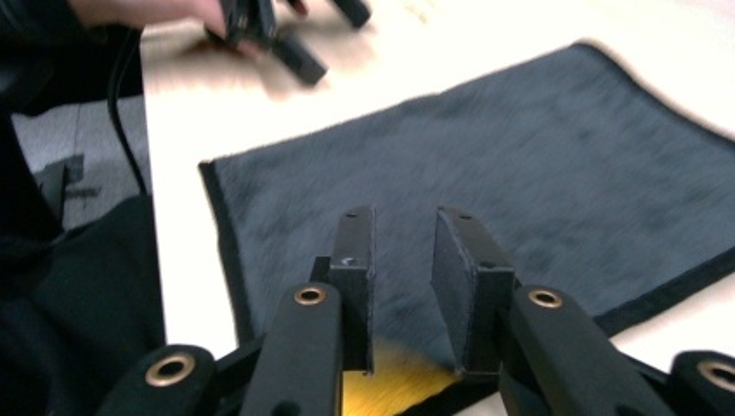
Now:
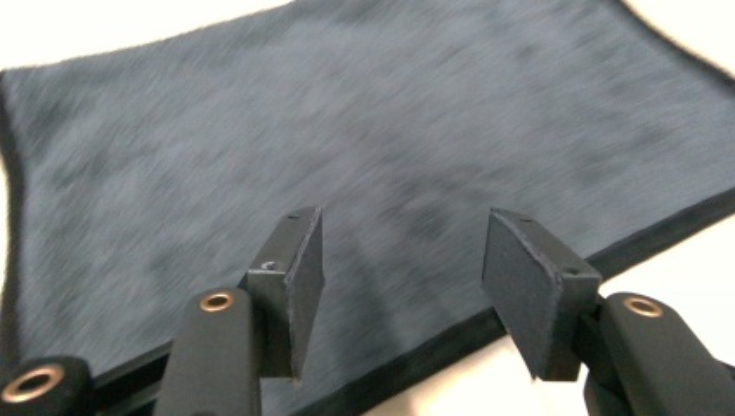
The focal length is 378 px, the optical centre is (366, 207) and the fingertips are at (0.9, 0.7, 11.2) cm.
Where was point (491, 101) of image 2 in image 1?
[566, 172]
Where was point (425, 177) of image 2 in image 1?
[528, 229]
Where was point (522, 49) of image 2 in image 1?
[582, 133]
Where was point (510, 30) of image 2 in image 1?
[570, 119]
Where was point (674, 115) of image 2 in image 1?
[712, 177]
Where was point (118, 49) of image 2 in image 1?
[283, 141]
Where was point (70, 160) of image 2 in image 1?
[264, 221]
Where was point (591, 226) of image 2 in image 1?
[665, 260]
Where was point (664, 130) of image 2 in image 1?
[707, 189]
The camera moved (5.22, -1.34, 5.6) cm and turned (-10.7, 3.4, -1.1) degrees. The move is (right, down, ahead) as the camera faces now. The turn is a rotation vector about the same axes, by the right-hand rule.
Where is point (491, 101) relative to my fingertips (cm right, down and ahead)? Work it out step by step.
Same point in image 1: (566, 172)
Lens distortion: small
Corrected for the turn = (566, 172) rotated by (10.7, -3.4, 1.1) degrees = (546, 105)
Parallax in x = 546 - 491 = 55 px
Pixels from centre = 546 - 366 = 180 px
Depth = (focal length * move right - pixels from centre * move ahead) / parallax = (378 * 5.22 - 180 * 5.6) / 55 = (1973.16 - 1008) / 55 = 965.16 / 55 = 17.5 cm
Right of the camera = (x - centre x) * depth / focal length = (491 - 366) * 17.5 / 378 = 5.8 cm
Down from the camera = (y - centre y) * depth / focal length = (101 - 207) * 17.5 / 378 = -4.9 cm
Offset = (right, down, depth) - fingertips = (5.8, -4.9, 17.5) - (0.9, 0.7, 11.2) = (4.9, -5.6, 6.3) cm
Between the fingers? no
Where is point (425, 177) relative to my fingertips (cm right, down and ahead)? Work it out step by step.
Same point in image 1: (528, 229)
Lens distortion: small
Corrected for the turn = (528, 229) rotated by (10.7, -3.4, 1.1) degrees = (503, 161)
Parallax in x = 503 - 425 = 78 px
Pixels from centre = 503 - 366 = 137 px
Depth = (focal length * move right - pixels from centre * move ahead) / parallax = (378 * 5.22 - 137 * 5.6) / 78 = (1973.16 - 767.2) / 78 = 1205.96 / 78 = 15.5 cm
Right of the camera = (x - centre x) * depth / focal length = (425 - 366) * 15.5 / 378 = 2.4 cm
Down from the camera = (y - centre y) * depth / focal length = (177 - 207) * 15.5 / 378 = -1.2 cm
Offset = (right, down, depth) - fingertips = (2.4, -1.2, 15.5) - (0.9, 0.7, 11.2) = (1.5, -1.9, 4.3) cm
Between the fingers? no
